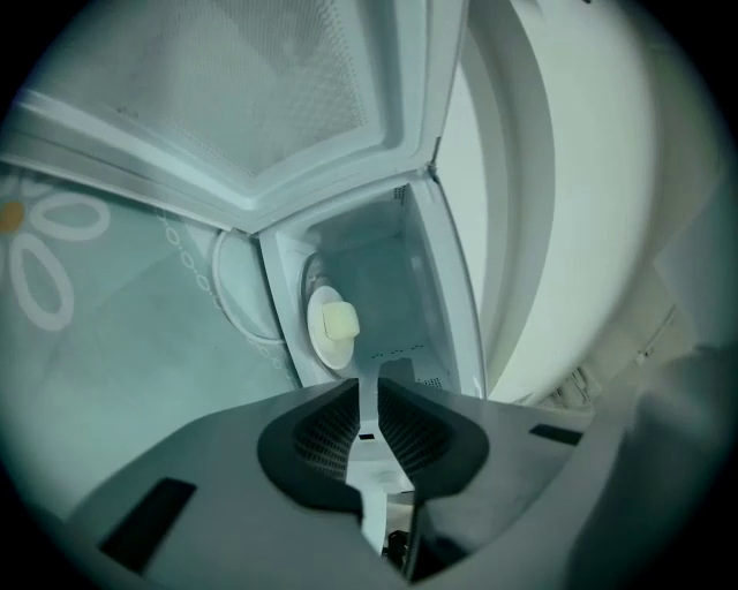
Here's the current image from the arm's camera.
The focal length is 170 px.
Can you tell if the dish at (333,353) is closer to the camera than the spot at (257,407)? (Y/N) N
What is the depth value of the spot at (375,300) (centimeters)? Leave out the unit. 44.5
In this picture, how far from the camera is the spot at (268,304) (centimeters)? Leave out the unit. 22.5
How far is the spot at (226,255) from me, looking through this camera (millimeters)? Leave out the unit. 170
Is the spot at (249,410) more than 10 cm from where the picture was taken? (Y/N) N
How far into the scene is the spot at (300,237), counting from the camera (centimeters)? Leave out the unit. 24.6
